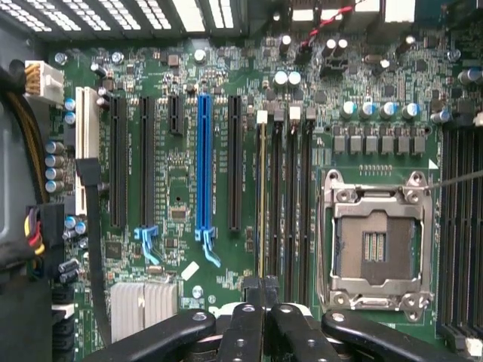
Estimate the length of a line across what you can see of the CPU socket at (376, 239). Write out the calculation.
True span: about 8.4 cm
Opposite edges: (375, 309), (377, 185)
Span in pixels = sqrt((377 - 375)^2 + (309 - 185)^2) = 124 px
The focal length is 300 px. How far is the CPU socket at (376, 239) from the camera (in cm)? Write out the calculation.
Distance = focal length * true span / span in pixels = 300 * 8.4 / 124 = 20.3 cm
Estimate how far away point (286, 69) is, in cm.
20.4
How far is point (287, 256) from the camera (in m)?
0.204
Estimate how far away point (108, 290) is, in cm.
21.5
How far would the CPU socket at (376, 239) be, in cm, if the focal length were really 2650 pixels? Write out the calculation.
Distance = focal length * true span / span in pixels = 2650 * 8.4 / 124 = 179.5 cm
